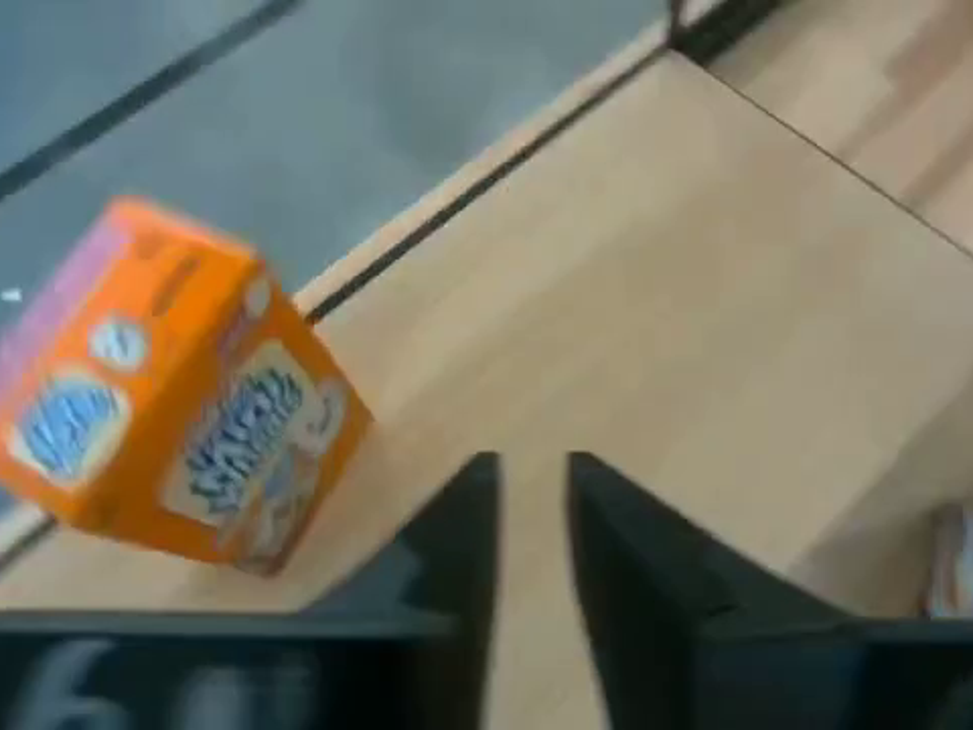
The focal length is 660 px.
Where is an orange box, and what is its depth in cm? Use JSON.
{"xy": [159, 408], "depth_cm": 13.7}
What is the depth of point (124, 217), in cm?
14.9
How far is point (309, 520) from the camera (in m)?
0.240
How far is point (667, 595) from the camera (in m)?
0.064
